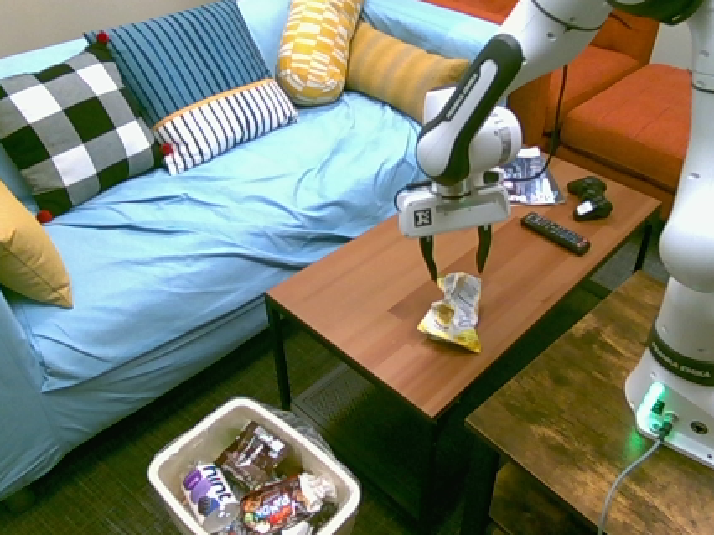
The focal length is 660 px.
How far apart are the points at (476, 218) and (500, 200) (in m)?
0.05
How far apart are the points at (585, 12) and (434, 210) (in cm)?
44.3
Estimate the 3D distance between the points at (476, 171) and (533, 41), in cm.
22.6
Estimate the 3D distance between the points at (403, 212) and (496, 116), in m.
0.23
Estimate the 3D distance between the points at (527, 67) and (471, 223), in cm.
37.1
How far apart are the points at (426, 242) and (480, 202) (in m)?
0.12
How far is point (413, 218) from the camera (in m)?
1.14
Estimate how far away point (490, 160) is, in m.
1.00
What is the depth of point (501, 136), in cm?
100.8
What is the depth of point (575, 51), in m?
0.87
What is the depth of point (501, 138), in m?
1.01
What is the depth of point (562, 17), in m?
0.81
